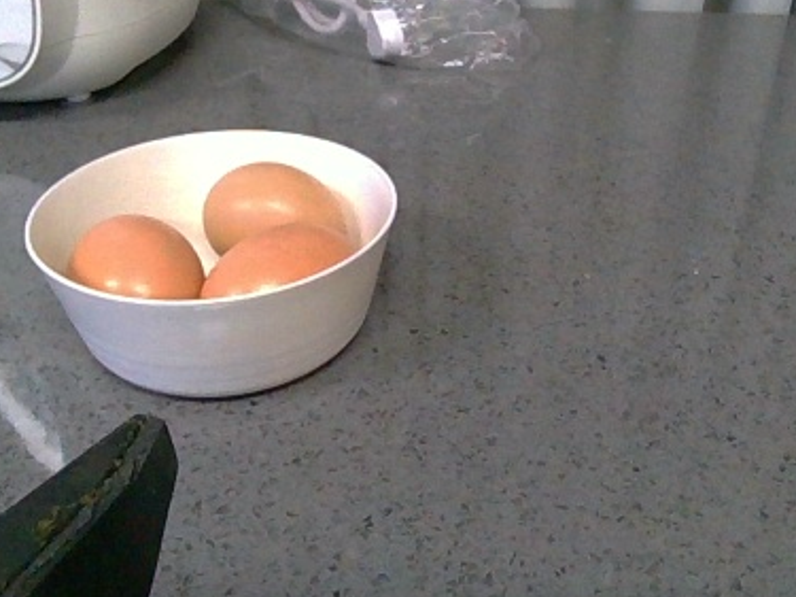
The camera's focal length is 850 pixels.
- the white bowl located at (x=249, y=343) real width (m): 0.10
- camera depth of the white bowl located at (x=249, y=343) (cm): 24
